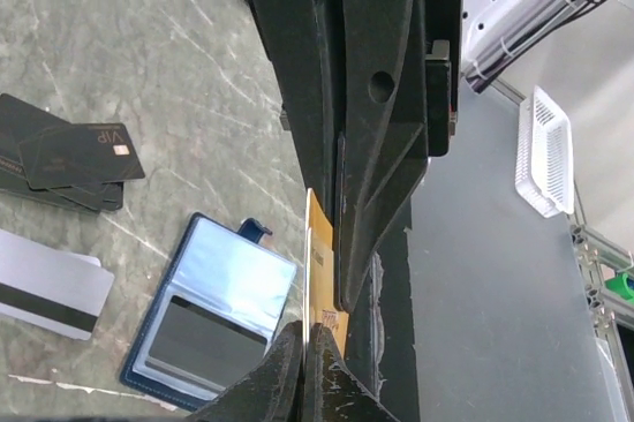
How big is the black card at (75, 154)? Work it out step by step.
Actual size: about 8.3 cm
Opposite edges: (21, 161), (134, 148)
Size in the image = sqrt((134 - 21)^2 + (161 - 148)^2) = 114 px
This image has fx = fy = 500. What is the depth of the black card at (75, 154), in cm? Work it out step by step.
Depth = focal length * actual size / size in the image = 500 * 8.3 / 114 = 36.4 cm
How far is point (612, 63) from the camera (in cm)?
105.8
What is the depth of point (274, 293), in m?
0.429
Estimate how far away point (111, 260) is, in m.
0.375
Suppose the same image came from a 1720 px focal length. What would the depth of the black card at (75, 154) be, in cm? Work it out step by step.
Depth = focal length * actual size / size in the image = 1720 * 8.3 / 114 = 125.2 cm
